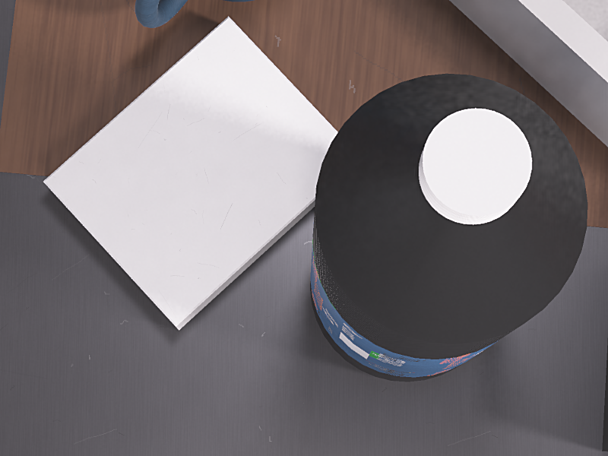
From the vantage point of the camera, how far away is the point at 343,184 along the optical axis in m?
0.516

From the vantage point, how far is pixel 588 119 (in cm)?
76.1

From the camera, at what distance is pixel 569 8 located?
2.307 ft

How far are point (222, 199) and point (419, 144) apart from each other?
273mm

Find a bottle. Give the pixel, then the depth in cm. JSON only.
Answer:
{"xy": [441, 224], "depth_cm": 47.6}

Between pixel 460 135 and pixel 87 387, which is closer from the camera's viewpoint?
pixel 460 135

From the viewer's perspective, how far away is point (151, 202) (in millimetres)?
746

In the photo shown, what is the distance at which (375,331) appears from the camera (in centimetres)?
56.0

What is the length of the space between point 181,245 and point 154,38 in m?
0.105

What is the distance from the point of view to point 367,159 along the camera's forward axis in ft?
1.662

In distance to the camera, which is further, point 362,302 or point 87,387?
point 87,387

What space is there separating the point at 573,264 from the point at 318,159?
0.787 feet

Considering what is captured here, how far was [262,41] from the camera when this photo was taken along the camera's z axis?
778 millimetres

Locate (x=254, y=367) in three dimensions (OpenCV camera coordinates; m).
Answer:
(-0.022, 0.064, 0.756)

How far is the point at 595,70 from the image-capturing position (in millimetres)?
699

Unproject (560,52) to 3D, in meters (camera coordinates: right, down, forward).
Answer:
(0.111, -0.076, 0.715)

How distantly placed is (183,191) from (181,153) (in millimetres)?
18

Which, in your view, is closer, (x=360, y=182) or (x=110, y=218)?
(x=360, y=182)
